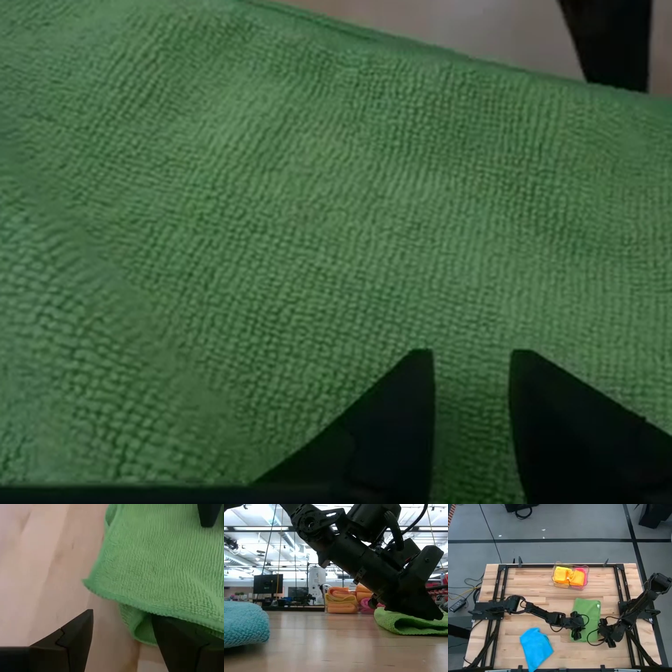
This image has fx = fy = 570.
distance from camera to pixel (609, 255)?
Options: 4.8 inches | 2.2 inches | 3.2 inches | 1.5 inches
Answer:
4.8 inches
What's the depth to pixel (179, 278)?
Options: 2.3 inches | 4.8 inches
Answer:
4.8 inches
What's the z-distance of the towel at (215, 225) from the camera?
Options: 9.2 inches | 5.0 inches
Answer:
5.0 inches
Pixel (174, 378) is how far from the camera?
Options: 2.0 inches | 4.3 inches
Answer:
4.3 inches
Which of pixel (552, 92) and pixel (25, 431) is at the greater distance from the camera?
Options: pixel (25, 431) | pixel (552, 92)
Answer:
pixel (552, 92)
How far off is pixel (105, 351) from whoever took this picture?
Options: 7.7 inches | 4.3 inches
Answer:
4.3 inches
